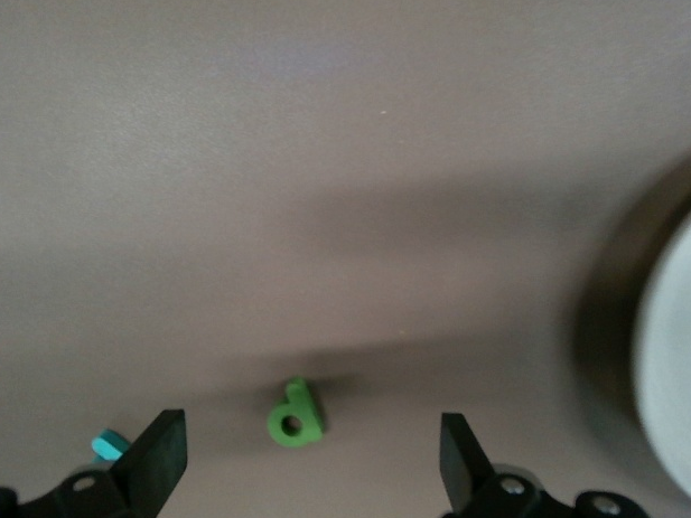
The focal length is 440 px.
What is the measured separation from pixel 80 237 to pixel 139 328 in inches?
1.95

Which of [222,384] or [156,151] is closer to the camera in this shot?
[156,151]

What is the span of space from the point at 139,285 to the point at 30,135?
0.079 metres

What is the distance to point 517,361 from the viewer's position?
0.204 m

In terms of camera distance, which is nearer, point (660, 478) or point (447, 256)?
point (447, 256)

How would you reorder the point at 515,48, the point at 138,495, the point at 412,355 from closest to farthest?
the point at 138,495 → the point at 515,48 → the point at 412,355

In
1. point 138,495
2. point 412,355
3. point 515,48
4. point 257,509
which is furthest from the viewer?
point 257,509

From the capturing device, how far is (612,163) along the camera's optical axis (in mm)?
184

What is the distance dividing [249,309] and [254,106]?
90 millimetres

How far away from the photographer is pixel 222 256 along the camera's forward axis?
19.7cm

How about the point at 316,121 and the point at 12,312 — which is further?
the point at 12,312

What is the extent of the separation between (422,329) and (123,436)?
162mm

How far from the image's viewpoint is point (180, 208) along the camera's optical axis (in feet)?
0.634

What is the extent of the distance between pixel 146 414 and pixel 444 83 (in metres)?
0.210

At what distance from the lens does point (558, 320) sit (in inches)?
7.84

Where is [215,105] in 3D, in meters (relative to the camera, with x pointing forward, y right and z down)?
(0.183, -0.055, -0.065)

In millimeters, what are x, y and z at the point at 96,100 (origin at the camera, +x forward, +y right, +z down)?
(184, -106, -68)

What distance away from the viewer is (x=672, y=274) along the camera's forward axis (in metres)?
0.174

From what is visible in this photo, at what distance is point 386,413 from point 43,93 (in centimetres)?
21.2

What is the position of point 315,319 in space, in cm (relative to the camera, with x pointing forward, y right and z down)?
(20.3, -1.4, 2.8)

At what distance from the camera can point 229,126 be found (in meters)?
0.185

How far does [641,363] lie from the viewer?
17.8 centimetres

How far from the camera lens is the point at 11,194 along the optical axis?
19.4cm
